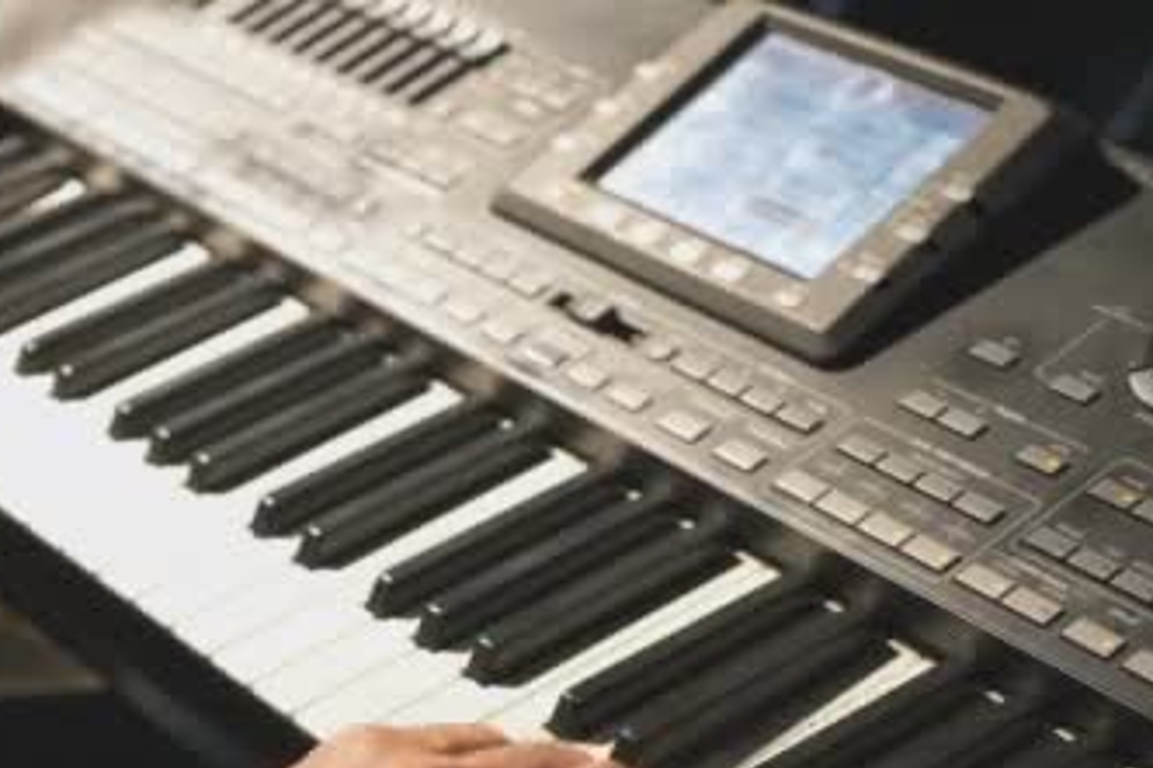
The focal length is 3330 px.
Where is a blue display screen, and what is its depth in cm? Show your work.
Location: (793, 154)
Opposite edges: (599, 185), (988, 119)
Size in pixels = sqrt((988 - 599)^2 + (185 - 119)^2) = 395 px
True size: about 11.4 cm
Depth = focal length * true size / size in pixels = 3330 * 11.4 / 395 = 96.1 cm
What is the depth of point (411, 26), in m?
1.074
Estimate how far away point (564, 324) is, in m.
0.957
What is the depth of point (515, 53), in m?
1.055
